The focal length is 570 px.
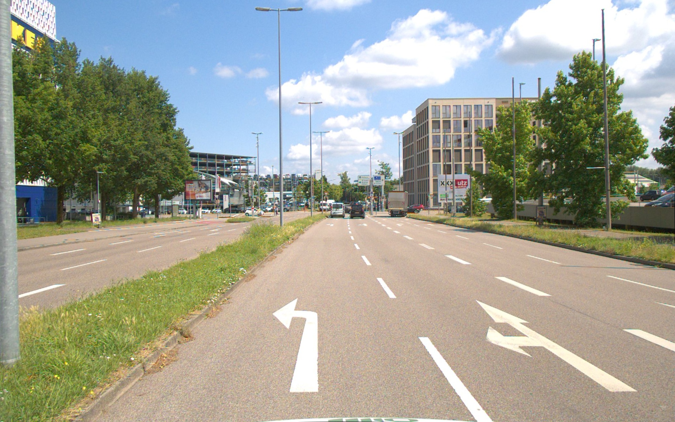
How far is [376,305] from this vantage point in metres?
9.29

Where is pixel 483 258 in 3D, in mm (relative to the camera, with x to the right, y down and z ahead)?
(4568, 1575, 18417)

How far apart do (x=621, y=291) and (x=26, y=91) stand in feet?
143

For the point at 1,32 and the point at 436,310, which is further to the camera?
the point at 436,310

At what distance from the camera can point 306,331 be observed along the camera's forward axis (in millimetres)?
7223

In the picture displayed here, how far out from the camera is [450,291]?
10.9m

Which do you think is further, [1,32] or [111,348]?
[111,348]

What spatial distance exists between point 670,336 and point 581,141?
97.3 ft

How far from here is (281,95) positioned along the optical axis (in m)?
32.1

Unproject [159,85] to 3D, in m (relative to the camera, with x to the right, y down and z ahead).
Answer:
(-24.67, -15.53, 76.11)

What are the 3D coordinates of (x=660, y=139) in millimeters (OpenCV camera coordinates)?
(13250, -2692, 23674)

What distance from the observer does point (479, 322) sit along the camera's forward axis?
7.91m

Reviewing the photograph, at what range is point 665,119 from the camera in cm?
2336

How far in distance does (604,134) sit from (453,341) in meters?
34.0

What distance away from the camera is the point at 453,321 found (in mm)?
8058

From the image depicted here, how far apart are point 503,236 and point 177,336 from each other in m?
26.1

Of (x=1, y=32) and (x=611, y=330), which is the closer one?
(x=1, y=32)

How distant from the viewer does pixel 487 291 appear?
11.1 m

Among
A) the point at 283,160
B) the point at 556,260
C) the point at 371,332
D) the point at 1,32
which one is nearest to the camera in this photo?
the point at 1,32

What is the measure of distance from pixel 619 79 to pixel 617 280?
25713mm

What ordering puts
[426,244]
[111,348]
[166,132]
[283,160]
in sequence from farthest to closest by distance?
[166,132] > [283,160] > [426,244] > [111,348]

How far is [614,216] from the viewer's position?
3503cm

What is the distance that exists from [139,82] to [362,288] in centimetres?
7060
